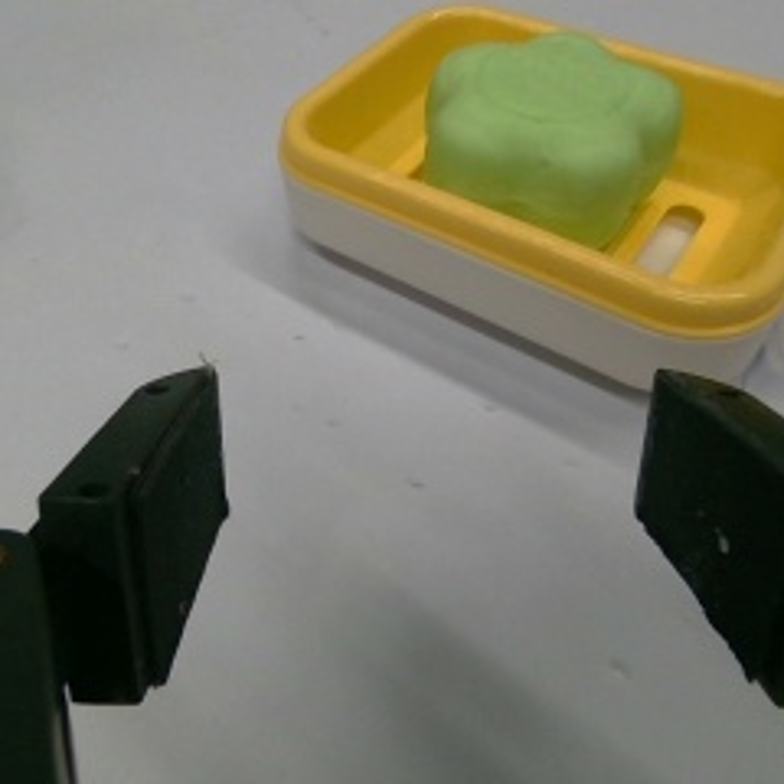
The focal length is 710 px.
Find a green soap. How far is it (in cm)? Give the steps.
Pixel: (553, 119)
Edges: (436, 82), (664, 171)
Apparent size = sqrt((664 - 436)^2 + (171 - 82)^2) = 245 px
Real size ≈ 6.1 cm
Distance = focal length * real size / apparent size = 710 * 6.1 / 245 = 17.7 cm
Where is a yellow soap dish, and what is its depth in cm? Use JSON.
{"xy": [635, 318], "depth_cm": 14.5}
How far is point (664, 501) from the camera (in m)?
0.09
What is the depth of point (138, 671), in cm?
7.1
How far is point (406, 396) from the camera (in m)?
0.17
